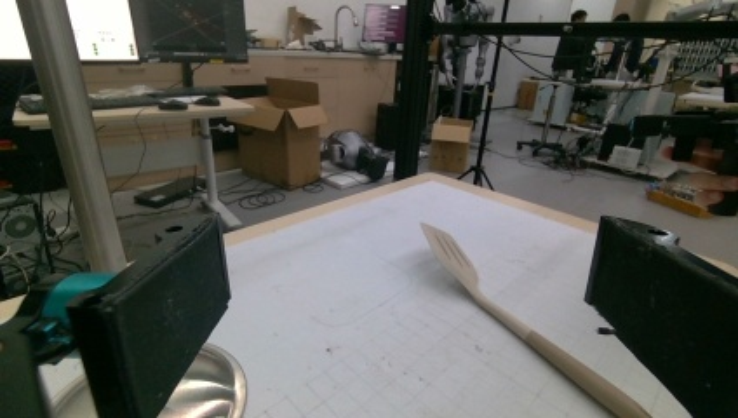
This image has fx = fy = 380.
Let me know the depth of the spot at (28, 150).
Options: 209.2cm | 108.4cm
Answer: 209.2cm
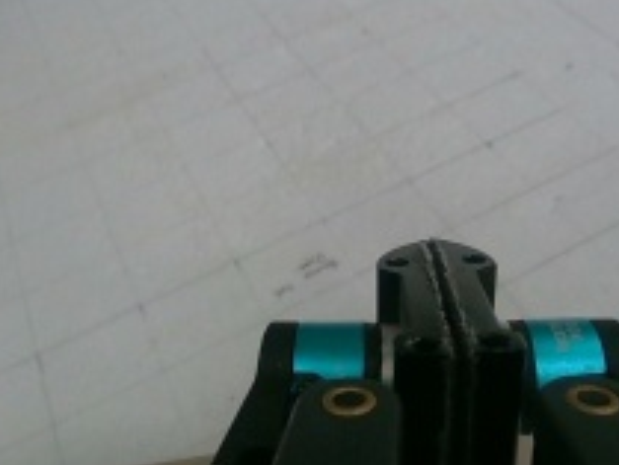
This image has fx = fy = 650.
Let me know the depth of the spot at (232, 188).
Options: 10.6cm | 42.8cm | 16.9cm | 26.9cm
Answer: 16.9cm
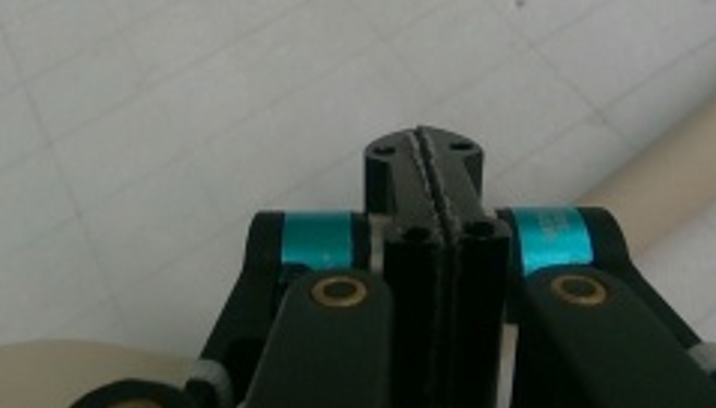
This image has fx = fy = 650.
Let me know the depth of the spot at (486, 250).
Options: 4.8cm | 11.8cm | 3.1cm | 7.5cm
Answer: 7.5cm
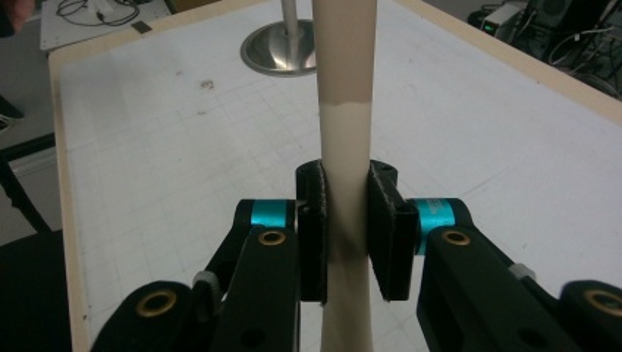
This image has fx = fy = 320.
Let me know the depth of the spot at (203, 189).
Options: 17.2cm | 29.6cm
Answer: 29.6cm
